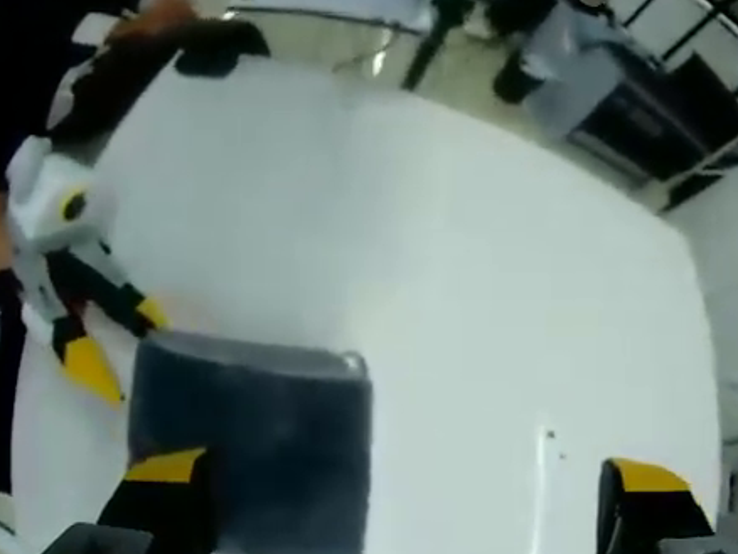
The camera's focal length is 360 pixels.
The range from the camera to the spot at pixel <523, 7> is 2.112 metres.
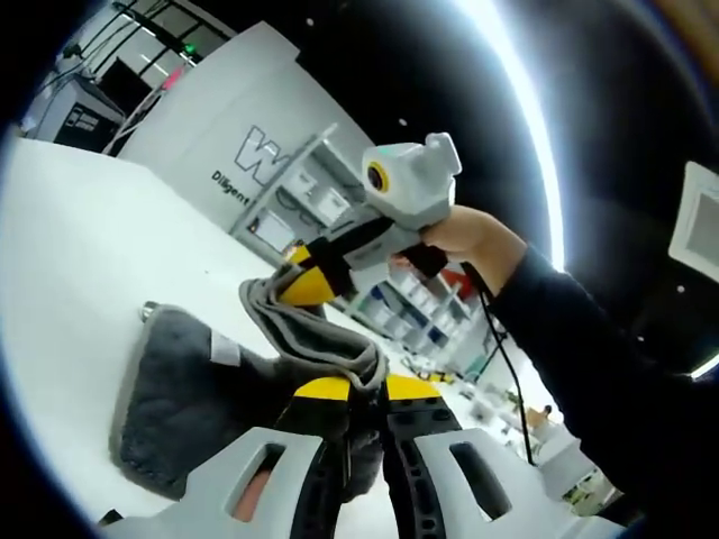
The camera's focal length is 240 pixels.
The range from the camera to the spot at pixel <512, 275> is 0.254 metres.
